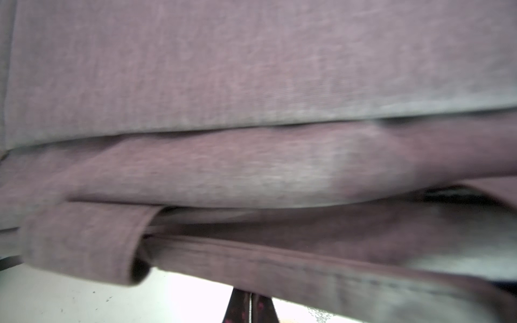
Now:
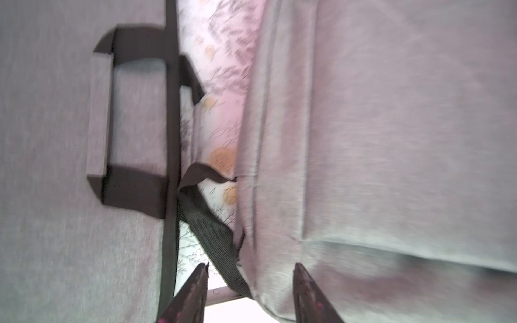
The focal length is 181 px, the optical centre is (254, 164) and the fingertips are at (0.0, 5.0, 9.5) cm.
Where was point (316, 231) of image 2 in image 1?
[7, 134]
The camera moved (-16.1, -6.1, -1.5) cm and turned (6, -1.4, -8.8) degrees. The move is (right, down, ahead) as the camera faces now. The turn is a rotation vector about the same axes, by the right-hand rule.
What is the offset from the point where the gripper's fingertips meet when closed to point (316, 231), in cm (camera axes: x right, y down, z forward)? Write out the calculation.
Same point in image 1: (7, 134)
Lens distortion: small
Without the rotation = (7, 134) rotated by (-6, 1.4, 8.8) degrees = (30, 119)
Disparity in x = 30 - 316 = -286 px
Pixels from centre = 30 - 254 = -224 px
Depth = (focal length * move right - pixels from centre * move ahead) / disparity = (181 * (-16.1) - (-224) * (-1.5)) / (-286) = (-2914.1 - 336) / (-286) = -3250.1 / (-286) = 11.4 cm
Right of the camera: about 3.9 cm
Down from the camera: about 4.0 cm
From the fingertips = (right, down, depth) - fingertips = (3.9, 4.0, 11.4) - (0.0, 5.0, 9.5) = (3.9, -1.0, 1.9) cm
Between the fingers? no
